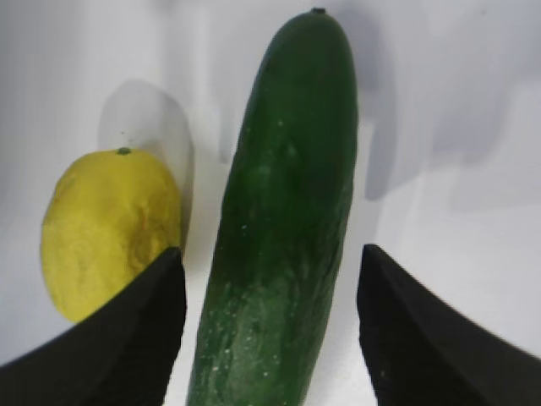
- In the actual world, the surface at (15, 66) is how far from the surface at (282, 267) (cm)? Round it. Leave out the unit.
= 15
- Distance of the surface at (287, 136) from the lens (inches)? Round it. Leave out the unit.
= 4
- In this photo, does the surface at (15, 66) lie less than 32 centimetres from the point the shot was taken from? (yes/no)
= yes
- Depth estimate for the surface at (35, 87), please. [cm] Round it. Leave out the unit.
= 18
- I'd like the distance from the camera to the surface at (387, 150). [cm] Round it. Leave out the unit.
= 14
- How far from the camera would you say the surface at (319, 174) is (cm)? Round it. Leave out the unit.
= 11
